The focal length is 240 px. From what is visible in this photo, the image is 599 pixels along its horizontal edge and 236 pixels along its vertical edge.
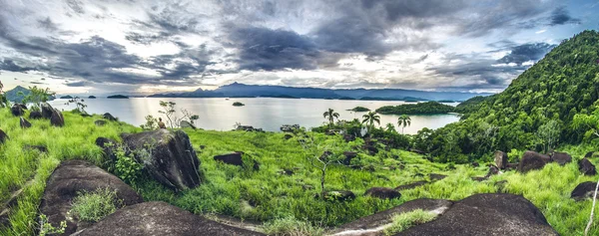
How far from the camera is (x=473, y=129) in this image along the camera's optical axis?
63750mm

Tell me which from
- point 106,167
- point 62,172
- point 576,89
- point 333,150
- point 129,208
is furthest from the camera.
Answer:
point 576,89

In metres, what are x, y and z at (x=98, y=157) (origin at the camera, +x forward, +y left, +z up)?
(11.25, 9.34, -1.85)

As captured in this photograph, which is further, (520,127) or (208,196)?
(520,127)

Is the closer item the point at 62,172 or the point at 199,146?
the point at 62,172

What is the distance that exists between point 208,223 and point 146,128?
17.7 m

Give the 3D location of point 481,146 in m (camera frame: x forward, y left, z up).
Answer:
(59.34, -44.62, -7.09)

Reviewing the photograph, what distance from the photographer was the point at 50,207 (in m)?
7.04

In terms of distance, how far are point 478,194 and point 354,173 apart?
1547 cm

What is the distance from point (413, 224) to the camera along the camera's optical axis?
6887 millimetres

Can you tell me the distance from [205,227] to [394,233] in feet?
16.7

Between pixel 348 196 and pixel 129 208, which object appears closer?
pixel 129 208

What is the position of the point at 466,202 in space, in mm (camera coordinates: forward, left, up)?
(7832, -5405, -2743)

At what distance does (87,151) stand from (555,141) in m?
78.7

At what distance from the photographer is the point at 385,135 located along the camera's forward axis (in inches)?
2911

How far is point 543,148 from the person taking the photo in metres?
52.5

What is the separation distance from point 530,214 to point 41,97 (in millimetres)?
36541

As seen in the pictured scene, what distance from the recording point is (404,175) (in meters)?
26.3

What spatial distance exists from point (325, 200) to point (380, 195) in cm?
299

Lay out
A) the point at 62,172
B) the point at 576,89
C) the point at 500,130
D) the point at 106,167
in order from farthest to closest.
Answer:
1. the point at 576,89
2. the point at 500,130
3. the point at 106,167
4. the point at 62,172

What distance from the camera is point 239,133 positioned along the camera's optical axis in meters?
51.1

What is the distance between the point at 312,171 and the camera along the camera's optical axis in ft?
75.8

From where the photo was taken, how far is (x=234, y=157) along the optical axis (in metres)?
19.5
